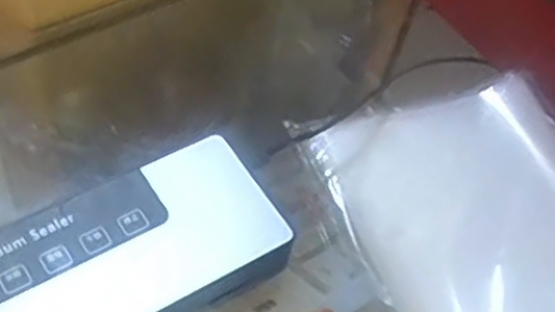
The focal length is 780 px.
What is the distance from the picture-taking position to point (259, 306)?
0.866 m

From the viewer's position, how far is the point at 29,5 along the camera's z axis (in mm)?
690

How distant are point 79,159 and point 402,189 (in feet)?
0.857

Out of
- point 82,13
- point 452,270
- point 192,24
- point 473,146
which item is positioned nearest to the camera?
point 452,270

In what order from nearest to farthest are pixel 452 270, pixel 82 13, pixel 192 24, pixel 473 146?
pixel 452 270
pixel 473 146
pixel 82 13
pixel 192 24

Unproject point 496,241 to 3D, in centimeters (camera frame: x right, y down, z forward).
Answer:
(16.5, 6.6, 60.7)

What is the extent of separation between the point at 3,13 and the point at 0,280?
0.382 metres

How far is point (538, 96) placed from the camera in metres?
0.691

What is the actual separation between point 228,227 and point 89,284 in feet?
0.348

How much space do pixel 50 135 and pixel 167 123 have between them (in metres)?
0.409

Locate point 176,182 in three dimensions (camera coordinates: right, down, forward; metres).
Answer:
(-0.075, 0.020, 0.567)

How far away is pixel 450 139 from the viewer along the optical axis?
0.652m

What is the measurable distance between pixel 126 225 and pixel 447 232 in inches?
9.69

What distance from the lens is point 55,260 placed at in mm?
514

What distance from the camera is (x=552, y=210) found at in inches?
24.53

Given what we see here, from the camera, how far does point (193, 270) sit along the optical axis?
1.743 ft

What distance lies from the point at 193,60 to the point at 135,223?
467mm

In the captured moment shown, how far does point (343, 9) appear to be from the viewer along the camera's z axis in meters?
0.830

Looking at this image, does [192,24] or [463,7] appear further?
[192,24]

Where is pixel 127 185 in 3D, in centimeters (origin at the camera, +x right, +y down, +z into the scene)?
(-10.9, 2.2, 55.5)

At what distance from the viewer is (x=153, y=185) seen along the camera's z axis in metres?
0.567

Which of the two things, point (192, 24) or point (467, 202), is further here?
point (192, 24)
